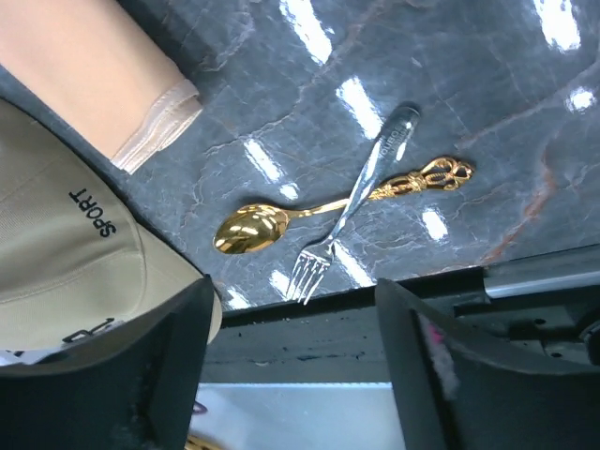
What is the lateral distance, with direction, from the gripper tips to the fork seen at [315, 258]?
1.5 centimetres to the right, more or less.
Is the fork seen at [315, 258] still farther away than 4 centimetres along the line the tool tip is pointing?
yes
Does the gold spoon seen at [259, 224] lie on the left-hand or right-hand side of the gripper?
For the gold spoon seen at [259, 224], it's left.
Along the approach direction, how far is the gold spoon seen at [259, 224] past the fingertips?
Roughly 7.6 centimetres.
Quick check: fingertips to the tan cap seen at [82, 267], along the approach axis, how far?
Roughly 6.8 centimetres ahead of the tips.
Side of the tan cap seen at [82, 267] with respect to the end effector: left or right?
Left, I think.
